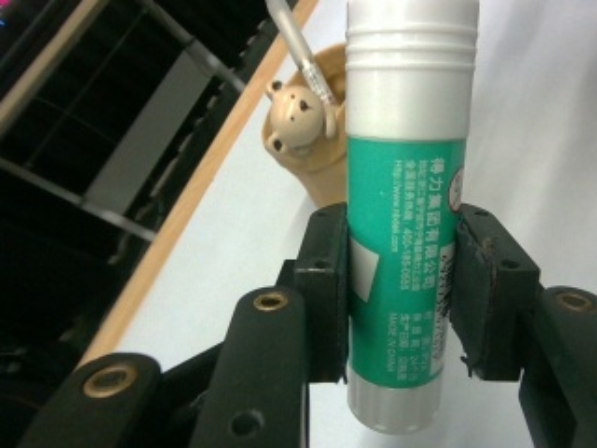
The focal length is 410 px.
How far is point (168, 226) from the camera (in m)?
0.467
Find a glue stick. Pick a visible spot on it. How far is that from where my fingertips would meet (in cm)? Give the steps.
Where the fingertips would meet: pixel (394, 251), depth ≈ 11.4 cm
Glue stick: pixel (411, 36), depth ≈ 7.6 cm
Ahead = object depth - fingertip depth = 7.6 - 11.4 = -3.8 cm
Right of the fingertips ≈ 0.0 cm
Down from the fingertips ≈ -4.3 cm
Distance = √(ahead² + right² + down²) = √((-3.8)² + 0.0² + (-4.3)²) = 5.7 cm
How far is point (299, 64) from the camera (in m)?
0.236
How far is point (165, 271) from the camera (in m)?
0.384
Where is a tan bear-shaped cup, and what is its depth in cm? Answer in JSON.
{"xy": [303, 131], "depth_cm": 18.6}
